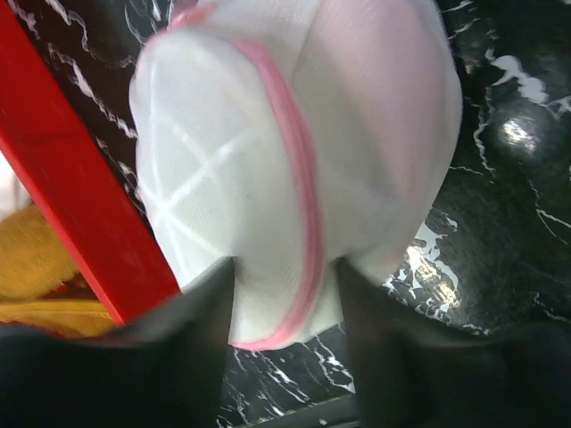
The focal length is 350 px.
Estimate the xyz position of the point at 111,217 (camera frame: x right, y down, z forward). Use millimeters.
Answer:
(-157, -1, 307)

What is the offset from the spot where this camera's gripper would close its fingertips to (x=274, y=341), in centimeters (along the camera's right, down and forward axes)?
(-0.5, 3.4, 0.0)

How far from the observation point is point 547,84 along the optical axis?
0.159m

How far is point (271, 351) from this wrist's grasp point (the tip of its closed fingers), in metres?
0.206

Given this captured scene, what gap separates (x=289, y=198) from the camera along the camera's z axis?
0.124 metres

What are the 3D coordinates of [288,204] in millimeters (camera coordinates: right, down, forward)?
(0, -5, 125)

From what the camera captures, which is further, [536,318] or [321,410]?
[321,410]

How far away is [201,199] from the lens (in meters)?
0.144

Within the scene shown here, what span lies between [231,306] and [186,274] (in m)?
0.058

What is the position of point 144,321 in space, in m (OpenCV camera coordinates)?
(-0.034, 0.025, 0.082)

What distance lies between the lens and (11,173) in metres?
0.361

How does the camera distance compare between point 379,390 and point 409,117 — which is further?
point 409,117

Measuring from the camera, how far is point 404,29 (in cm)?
13.4

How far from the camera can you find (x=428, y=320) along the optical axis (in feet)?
0.268

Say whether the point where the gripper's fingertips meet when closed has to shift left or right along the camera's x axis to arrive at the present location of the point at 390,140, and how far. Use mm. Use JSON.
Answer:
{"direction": "right", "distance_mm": 41}

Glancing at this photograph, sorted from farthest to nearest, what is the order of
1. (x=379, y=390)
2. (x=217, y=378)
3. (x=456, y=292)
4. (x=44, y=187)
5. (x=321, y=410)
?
(x=321, y=410) > (x=44, y=187) > (x=456, y=292) > (x=217, y=378) > (x=379, y=390)

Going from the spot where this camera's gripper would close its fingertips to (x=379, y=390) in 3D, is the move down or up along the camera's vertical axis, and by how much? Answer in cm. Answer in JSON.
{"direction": "down", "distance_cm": 2.0}

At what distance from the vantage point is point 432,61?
141mm

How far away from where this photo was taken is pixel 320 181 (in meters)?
0.125

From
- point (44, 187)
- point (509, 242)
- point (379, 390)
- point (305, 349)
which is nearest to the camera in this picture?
point (379, 390)

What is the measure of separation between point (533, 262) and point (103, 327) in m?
0.378

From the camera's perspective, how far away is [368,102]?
0.426 ft

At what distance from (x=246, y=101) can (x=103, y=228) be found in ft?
0.764

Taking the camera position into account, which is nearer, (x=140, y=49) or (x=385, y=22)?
(x=385, y=22)

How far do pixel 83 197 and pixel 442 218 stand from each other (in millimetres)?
277

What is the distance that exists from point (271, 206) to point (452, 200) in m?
0.123

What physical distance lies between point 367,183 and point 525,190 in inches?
4.15
